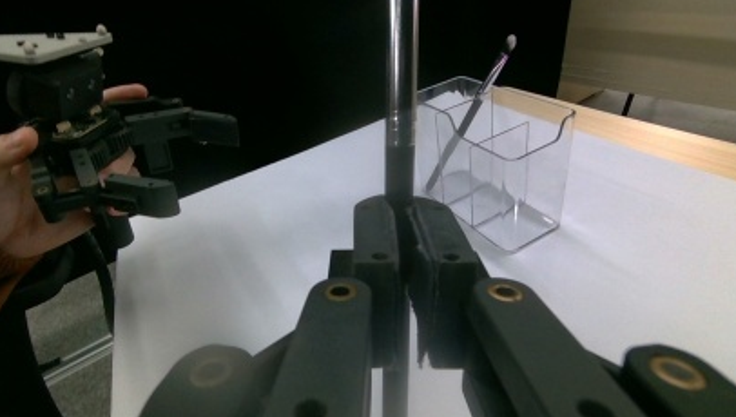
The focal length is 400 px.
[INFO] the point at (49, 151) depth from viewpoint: 245 mm
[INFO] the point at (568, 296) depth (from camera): 268 mm
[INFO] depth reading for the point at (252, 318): 305 mm
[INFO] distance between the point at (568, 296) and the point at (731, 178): 236 mm
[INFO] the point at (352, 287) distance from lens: 67 mm
